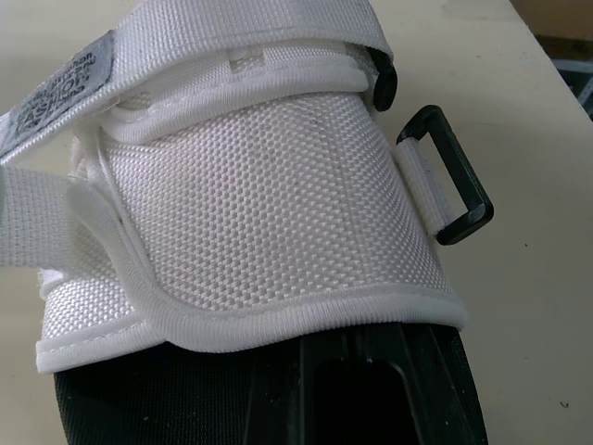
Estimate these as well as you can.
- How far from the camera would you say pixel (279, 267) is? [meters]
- 0.065 m from the camera.
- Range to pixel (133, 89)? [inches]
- I'd estimate 2.8 in.
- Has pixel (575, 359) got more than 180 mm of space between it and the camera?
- Nope.
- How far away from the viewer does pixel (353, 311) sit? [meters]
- Estimated at 0.061 m.
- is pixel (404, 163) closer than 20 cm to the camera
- Yep.
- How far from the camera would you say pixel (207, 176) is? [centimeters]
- Somewhere near 6.8 cm.
